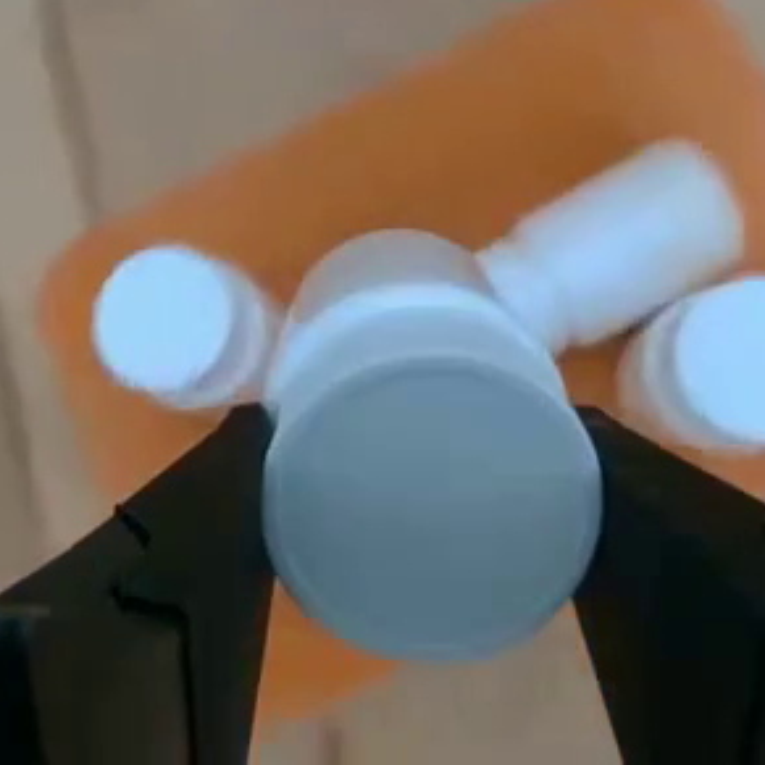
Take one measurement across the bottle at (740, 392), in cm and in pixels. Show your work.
Actual span ≈ 3.5 cm
Edge pixels: (706, 290), (759, 449)
Span in the image = √((759 - 706)² + (449 - 290)²) = 168 px
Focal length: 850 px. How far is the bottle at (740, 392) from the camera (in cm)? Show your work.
Depth = focal length × actual span / span in the image = 850 × 3.5 / 168 = 17.7 cm
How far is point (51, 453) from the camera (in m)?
0.28
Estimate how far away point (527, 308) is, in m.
0.23
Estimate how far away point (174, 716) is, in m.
0.06
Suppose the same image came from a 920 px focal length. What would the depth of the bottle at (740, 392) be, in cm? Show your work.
Depth = focal length × actual span / span in the image = 920 × 3.5 / 168 = 19.2 cm
